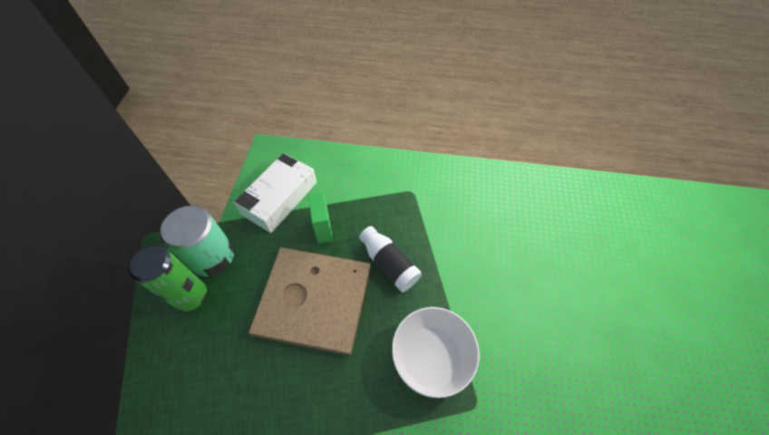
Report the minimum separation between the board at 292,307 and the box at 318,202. 2.7 centimeters
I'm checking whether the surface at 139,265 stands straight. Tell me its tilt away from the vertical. 90°
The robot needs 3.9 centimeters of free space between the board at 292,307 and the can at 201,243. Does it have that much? Yes
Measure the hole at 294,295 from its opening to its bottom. 0.7 centimeters
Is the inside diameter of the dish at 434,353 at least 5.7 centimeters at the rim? Yes
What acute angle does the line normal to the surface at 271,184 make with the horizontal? 90°
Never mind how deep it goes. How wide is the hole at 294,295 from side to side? 4.0 centimeters
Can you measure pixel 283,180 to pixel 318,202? 10.3 centimeters
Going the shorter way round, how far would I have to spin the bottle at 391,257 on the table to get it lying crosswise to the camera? 50°
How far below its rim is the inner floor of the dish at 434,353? 4.7 centimeters
